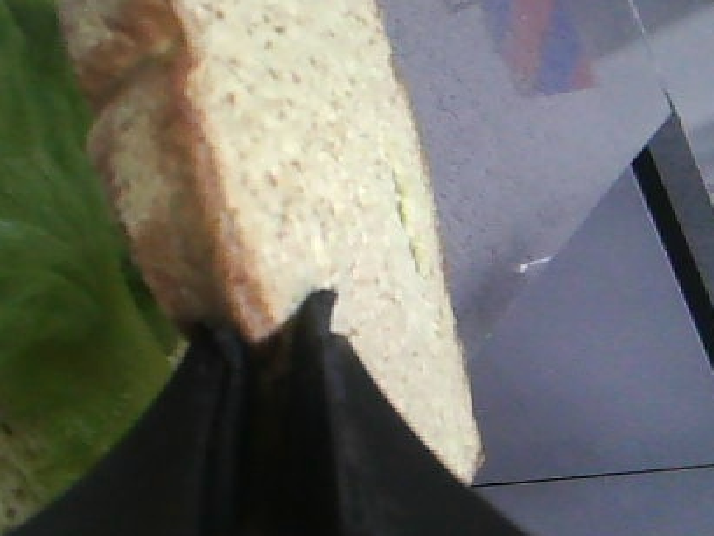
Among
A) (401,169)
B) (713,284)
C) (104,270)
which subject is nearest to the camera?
(401,169)

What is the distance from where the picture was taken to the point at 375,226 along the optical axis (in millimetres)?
156

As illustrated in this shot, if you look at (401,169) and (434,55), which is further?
(434,55)

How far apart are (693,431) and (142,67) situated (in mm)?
1084

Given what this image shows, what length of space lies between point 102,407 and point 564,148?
0.479 metres

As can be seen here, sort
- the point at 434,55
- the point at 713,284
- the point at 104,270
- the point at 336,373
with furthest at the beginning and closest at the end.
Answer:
1. the point at 713,284
2. the point at 434,55
3. the point at 104,270
4. the point at 336,373

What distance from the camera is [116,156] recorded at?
115mm

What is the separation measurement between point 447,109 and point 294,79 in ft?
1.138

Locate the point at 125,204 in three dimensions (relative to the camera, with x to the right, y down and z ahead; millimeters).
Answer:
(-32, -9, 115)

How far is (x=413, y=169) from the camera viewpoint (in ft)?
0.584

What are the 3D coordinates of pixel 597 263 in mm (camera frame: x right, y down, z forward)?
(284, -7, 1055)

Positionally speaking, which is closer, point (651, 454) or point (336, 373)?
point (336, 373)

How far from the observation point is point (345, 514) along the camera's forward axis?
0.254 ft

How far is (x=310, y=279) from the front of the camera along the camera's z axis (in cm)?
12.9

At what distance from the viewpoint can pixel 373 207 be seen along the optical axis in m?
0.156

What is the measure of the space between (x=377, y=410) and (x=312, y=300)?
0.032 metres

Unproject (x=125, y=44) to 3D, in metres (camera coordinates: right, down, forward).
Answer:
(-0.032, -0.031, 0.114)

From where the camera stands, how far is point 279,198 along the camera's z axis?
12.4 centimetres

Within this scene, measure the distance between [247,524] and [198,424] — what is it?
0.085 feet

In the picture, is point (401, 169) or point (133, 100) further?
point (401, 169)

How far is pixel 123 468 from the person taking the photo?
82 mm

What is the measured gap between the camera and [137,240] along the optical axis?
4.52 inches
